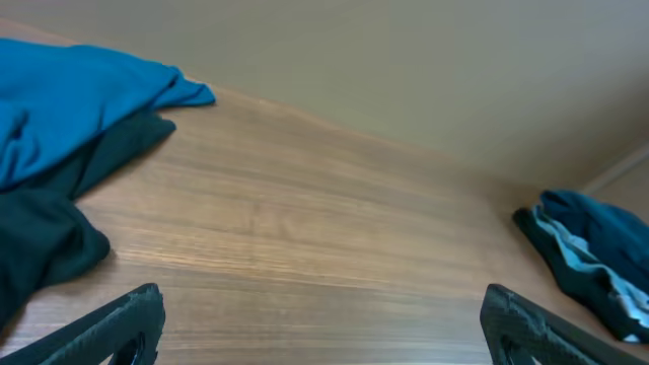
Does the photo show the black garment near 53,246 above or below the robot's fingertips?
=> The black garment near 53,246 appears above the robot's fingertips in the photo.
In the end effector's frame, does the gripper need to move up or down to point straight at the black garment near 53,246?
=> The gripper should go down.
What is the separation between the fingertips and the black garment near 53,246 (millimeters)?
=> 230 mm in a straight line.
